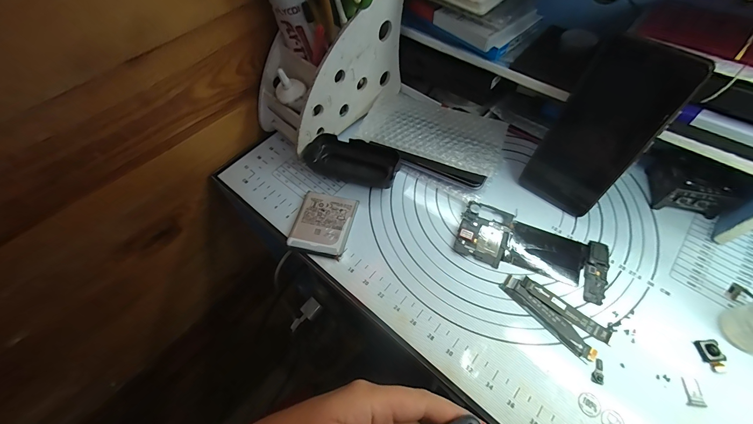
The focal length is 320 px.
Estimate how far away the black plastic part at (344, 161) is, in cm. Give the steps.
Endpoints: (302, 151), (398, 170)
Physical span ≈ 11.7 cm
Span in the image = √((398 - 302)² + (170 - 151)²) = 98 px
Depth = focal length × physical span / span in the image = 320 × 11.7 / 98 = 38.2 cm
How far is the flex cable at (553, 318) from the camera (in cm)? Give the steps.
Endpoints: (505, 279), (595, 360)
Physical span ≈ 11.0 cm
Span in the image = √((595 - 505)² + (360 - 279)²) = 121 px
Depth = focal length × physical span / span in the image = 320 × 11.0 / 121 = 29.1 cm
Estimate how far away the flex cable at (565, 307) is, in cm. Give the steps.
Endpoints: (521, 281), (610, 338)
Physical span ≈ 9.7 cm
Span in the image = √((610 - 521)² + (338 - 281)²) = 106 px
Depth = focal length × physical span / span in the image = 320 × 9.7 / 106 = 29.3 cm
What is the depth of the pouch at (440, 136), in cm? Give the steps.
Endpoints: (362, 120), (498, 166)
Physical span ≈ 17.8 cm
Span in the image = √((498 - 362)² + (166 - 120)²) = 144 px
Depth = focal length × physical span / span in the image = 320 × 17.8 / 144 = 39.6 cm
